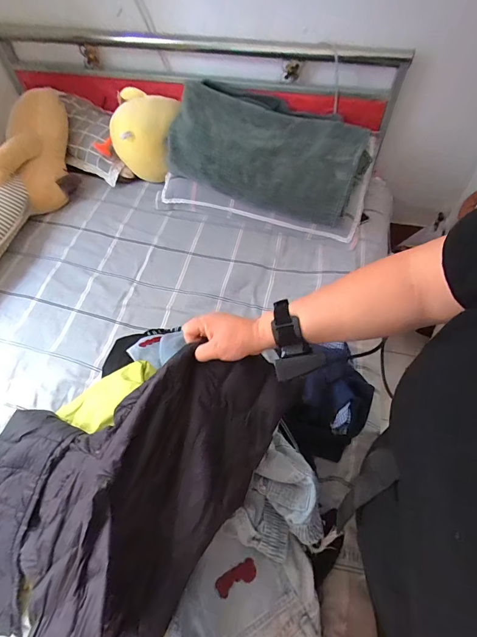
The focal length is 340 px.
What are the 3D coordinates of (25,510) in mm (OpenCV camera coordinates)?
(-328, 295, 523)

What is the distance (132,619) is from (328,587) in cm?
35.8

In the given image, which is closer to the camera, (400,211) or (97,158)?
(97,158)

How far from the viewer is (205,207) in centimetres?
119.2

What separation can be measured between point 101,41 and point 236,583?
1.59 metres

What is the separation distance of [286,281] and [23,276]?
2.687ft

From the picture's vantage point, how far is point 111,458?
17.11 inches

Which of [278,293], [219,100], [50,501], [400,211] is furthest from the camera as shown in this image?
[400,211]

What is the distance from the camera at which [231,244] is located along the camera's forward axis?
1.17 m

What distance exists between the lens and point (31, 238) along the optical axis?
1146mm

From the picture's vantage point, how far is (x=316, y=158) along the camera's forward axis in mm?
1046

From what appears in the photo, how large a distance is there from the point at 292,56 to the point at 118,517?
1.36 metres

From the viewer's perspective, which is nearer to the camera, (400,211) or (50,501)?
(50,501)

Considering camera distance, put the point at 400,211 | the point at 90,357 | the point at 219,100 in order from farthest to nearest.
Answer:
the point at 400,211 → the point at 219,100 → the point at 90,357

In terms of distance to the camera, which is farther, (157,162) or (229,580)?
(157,162)

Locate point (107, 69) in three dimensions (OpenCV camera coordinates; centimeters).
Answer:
(-48.9, -92.8, 126.4)

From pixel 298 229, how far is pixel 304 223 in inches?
1.07

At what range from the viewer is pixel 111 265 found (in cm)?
110.1

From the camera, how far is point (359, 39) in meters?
1.17

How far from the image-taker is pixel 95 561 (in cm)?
38.1

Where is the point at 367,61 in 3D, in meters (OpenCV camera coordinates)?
(0.421, -0.840, 1.109)

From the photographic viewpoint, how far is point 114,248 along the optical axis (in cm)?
112.6

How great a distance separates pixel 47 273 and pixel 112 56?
0.83 m
